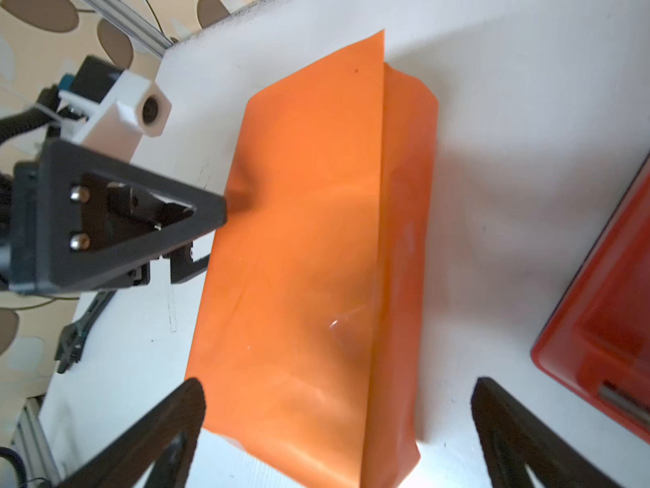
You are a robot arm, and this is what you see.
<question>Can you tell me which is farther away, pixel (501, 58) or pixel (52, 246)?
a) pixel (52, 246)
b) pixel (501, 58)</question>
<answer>b)</answer>
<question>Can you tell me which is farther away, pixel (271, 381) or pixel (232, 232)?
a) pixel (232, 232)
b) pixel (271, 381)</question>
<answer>a)</answer>
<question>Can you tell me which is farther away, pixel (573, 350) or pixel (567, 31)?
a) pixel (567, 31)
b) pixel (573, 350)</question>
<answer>a)</answer>
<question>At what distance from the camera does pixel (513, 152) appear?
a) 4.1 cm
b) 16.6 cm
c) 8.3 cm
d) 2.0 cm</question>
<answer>b)</answer>
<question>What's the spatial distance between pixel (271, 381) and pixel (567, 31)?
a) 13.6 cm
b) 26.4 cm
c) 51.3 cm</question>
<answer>b)</answer>
